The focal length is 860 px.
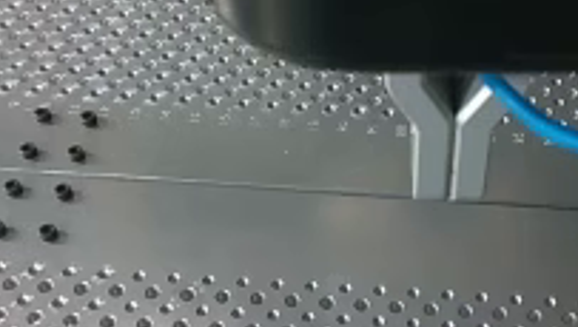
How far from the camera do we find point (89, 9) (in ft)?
2.169

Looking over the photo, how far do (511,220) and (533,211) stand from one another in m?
0.017

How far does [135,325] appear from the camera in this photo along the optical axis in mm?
497

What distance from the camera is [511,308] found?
0.493 metres

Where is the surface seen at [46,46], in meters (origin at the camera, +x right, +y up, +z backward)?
(-0.171, 0.083, -0.638)

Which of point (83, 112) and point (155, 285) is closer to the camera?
point (155, 285)

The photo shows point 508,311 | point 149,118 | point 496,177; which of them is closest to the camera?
point 508,311

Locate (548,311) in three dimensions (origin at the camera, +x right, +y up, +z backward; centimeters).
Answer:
(15.0, -8.6, -49.1)

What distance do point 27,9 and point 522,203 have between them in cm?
38.8

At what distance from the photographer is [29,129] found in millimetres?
590

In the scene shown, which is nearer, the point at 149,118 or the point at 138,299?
the point at 138,299

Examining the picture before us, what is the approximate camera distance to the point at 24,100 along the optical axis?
0.605m

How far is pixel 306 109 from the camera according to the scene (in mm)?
593

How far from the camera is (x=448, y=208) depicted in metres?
0.537

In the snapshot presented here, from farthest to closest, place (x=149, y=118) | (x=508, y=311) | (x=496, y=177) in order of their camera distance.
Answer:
(x=149, y=118) → (x=496, y=177) → (x=508, y=311)

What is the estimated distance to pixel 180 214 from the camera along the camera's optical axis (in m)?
0.543

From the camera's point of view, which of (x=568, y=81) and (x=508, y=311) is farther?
(x=568, y=81)

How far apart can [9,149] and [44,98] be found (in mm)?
46

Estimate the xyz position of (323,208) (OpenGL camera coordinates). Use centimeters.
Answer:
(2.1, -2.8, -54.1)

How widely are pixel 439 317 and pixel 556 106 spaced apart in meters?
0.189

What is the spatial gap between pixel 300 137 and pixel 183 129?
3.06 inches

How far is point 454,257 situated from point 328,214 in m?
0.082

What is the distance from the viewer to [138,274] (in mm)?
520
